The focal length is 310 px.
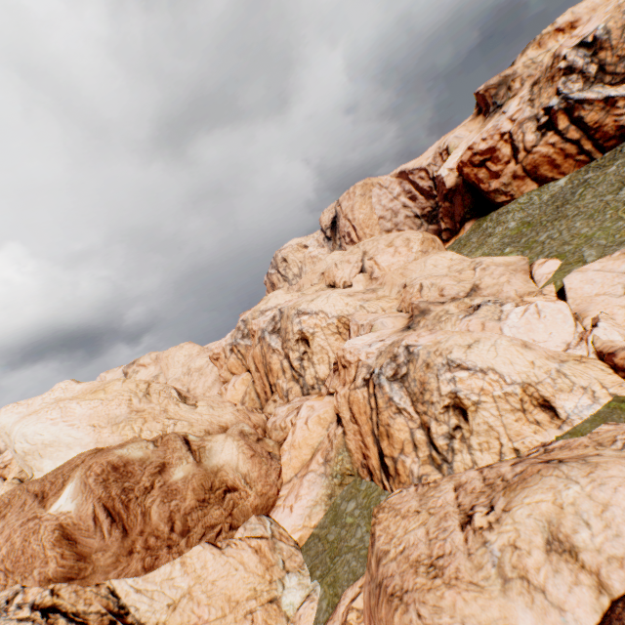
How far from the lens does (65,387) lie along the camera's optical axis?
108 ft

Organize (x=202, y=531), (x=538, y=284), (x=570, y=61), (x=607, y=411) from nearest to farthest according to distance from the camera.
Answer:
(x=607, y=411) → (x=202, y=531) → (x=538, y=284) → (x=570, y=61)

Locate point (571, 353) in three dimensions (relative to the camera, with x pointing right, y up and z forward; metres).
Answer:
(16.36, -2.56, 19.72)

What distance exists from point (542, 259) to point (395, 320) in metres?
14.9

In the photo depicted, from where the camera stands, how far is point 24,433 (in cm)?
2689

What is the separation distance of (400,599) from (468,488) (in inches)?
80.8

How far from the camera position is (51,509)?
17.0m

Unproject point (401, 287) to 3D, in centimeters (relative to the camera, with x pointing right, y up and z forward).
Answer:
(1205, 336, 4212)

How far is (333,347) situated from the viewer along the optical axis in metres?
41.3

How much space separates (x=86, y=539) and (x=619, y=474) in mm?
23152

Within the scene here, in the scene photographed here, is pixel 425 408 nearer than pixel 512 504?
No

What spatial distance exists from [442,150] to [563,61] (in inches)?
1163

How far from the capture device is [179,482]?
21562mm

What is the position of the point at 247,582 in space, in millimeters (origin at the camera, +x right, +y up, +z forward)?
(-3864, -16066, 18594)

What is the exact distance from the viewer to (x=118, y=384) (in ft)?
99.2

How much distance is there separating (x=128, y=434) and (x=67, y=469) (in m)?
8.21

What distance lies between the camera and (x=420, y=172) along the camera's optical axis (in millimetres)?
74500

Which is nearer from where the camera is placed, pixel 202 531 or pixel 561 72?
pixel 202 531

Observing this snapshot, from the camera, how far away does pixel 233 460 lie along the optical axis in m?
25.1

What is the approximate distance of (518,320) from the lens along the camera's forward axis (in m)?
21.9

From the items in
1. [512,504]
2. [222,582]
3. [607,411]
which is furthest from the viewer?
[222,582]

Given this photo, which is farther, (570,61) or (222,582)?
(570,61)

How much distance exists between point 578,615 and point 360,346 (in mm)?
23722
